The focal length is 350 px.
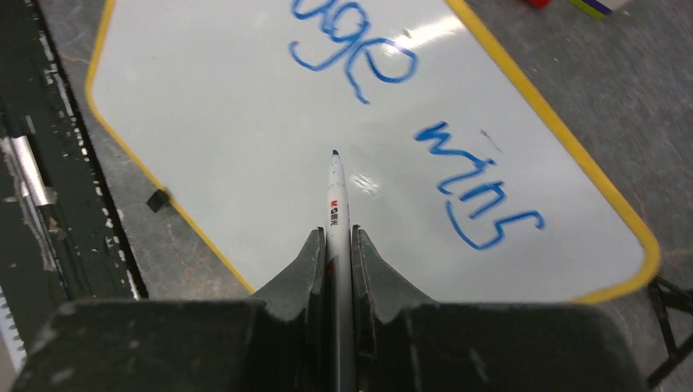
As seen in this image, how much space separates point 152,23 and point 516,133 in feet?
0.82

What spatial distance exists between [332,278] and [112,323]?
0.09 metres

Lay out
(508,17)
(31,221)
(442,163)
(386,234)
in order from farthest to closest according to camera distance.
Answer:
(508,17) > (31,221) > (386,234) > (442,163)

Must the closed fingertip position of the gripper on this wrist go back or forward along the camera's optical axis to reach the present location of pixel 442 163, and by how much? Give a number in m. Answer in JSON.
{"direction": "forward", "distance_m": 0.047}

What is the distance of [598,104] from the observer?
14.93 inches

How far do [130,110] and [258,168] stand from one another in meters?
0.13

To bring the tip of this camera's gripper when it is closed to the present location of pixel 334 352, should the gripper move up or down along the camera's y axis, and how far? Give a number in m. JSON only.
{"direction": "down", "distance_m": 0.024}

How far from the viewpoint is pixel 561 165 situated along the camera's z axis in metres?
0.17

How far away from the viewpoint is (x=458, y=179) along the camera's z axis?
196 mm

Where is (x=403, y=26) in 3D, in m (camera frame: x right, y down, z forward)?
(0.029, -0.086, 0.176)

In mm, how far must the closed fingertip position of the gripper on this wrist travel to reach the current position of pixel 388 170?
77

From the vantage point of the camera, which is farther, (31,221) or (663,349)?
(663,349)

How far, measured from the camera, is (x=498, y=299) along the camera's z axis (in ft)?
0.69

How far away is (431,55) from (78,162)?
349 mm

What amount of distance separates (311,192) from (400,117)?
0.09m

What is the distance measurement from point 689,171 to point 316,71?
43.7 cm

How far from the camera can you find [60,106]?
342 mm

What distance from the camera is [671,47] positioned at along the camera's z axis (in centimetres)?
38.6

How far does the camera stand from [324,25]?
0.19m

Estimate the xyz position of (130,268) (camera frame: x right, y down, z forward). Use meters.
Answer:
(-0.212, 0.070, 0.346)

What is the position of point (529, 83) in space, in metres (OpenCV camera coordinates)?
(0.087, -0.053, 0.165)

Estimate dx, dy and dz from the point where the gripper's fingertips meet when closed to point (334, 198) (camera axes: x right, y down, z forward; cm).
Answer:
(-0.3, -1.6, 0.8)

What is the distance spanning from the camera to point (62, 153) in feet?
1.12

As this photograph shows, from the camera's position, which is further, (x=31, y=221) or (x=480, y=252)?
(x=31, y=221)

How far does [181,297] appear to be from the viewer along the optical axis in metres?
0.35

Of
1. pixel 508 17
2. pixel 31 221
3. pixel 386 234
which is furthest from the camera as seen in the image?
pixel 508 17

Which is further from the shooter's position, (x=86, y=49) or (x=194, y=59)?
(x=86, y=49)
